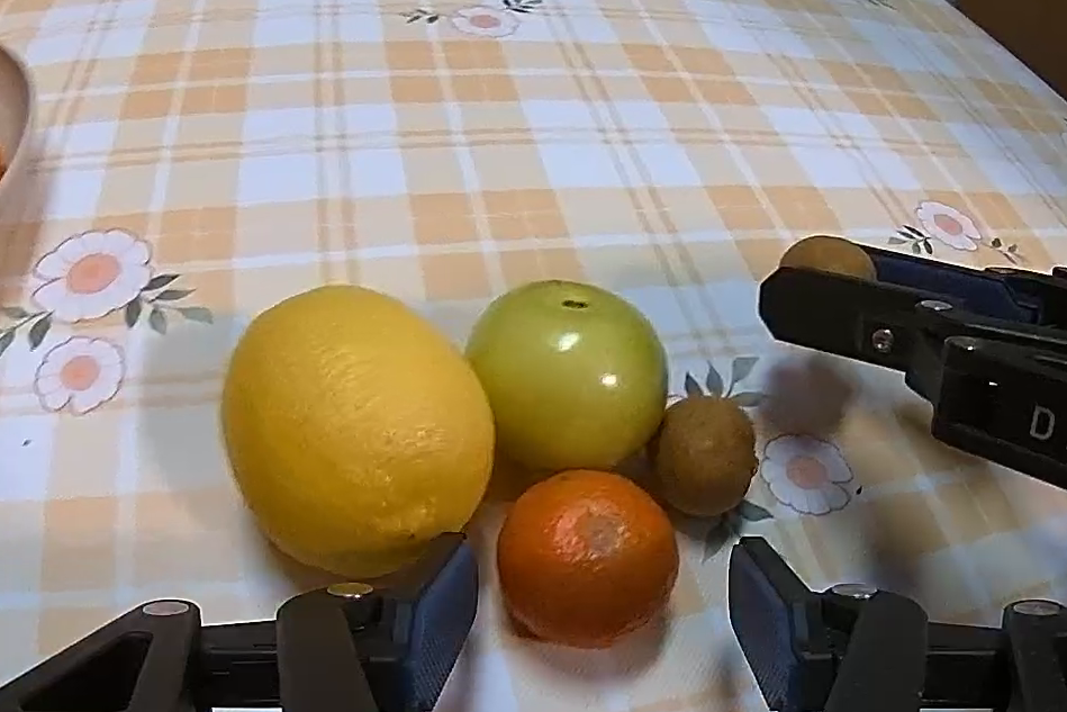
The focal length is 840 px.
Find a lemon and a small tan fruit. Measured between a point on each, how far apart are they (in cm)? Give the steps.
Lemon: pixel (356, 423), depth ≈ 14.7 cm
Small tan fruit: pixel (706, 458), depth ≈ 19.0 cm
Offset in the image plane ≈ 6.9 cm
Depth offset = 19.0 - 14.7 = 4.3 cm
Total distance = √(offset in the image plane² + depth offset²) = √(6.9² + 4.3²) = 8.1 cm
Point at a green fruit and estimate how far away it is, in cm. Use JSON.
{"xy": [569, 361], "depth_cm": 18.3}
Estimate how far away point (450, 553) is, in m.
0.135
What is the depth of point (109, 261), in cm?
22.4
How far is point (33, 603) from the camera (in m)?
0.155
